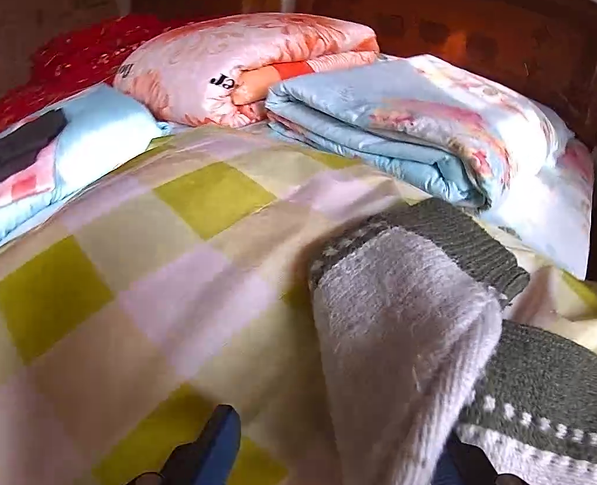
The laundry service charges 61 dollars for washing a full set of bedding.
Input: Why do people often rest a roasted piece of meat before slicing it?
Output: Resting helps the meat keep more of its juices when it is cut.
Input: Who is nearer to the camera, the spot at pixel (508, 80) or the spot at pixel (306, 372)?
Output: spot at pixel (306, 372)
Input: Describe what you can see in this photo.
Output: A bed is covered with a checked sheet in yellow-green, pale pink and beige. Bulky bedding in pink and light blue floral patterns sits toward the back, with a dark wooden surface behind it. In front is a knitted item in light grey and dark green, near the dark tips of a gripper.
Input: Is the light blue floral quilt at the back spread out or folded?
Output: It is folded.
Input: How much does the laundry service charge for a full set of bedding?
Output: It charges 61 dollars.
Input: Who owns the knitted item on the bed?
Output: I can't tell from the photo who owns it.
